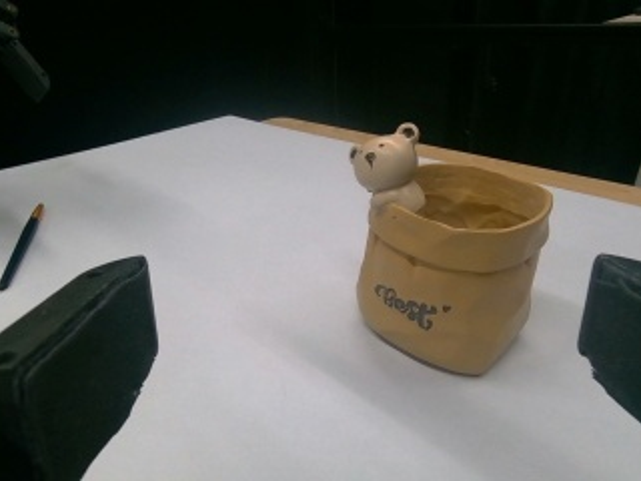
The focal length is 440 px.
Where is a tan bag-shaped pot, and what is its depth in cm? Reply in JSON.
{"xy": [447, 275], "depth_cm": 17.6}
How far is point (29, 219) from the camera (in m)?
0.379
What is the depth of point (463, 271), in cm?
17.3
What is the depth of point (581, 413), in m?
0.179
